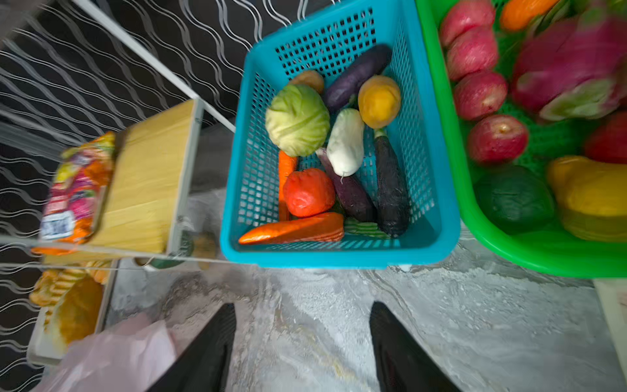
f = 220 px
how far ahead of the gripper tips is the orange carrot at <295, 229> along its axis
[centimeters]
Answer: 17.1 cm.
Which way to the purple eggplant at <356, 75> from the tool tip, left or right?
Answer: Right.
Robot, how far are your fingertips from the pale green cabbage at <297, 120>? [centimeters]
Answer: 25.0 cm.
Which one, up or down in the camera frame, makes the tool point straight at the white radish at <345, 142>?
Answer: Up.
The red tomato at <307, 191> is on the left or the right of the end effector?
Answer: Right.
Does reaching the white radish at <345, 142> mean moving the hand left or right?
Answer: Right.
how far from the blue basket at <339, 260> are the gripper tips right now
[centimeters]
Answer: 12.8 cm.
